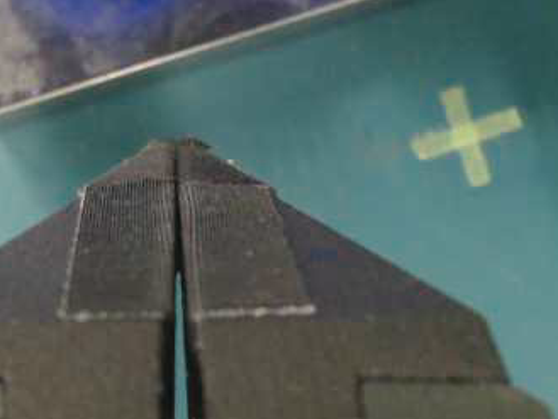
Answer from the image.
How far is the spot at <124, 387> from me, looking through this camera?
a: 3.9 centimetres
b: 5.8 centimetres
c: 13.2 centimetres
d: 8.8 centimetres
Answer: d
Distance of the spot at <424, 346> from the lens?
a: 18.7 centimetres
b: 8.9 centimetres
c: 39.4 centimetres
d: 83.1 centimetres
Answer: b
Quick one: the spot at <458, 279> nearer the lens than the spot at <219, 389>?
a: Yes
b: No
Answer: b
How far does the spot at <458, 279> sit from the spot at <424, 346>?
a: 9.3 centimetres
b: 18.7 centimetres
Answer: b
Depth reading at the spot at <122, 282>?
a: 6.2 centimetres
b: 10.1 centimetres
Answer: b
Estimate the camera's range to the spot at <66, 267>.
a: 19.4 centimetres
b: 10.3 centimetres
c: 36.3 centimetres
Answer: b
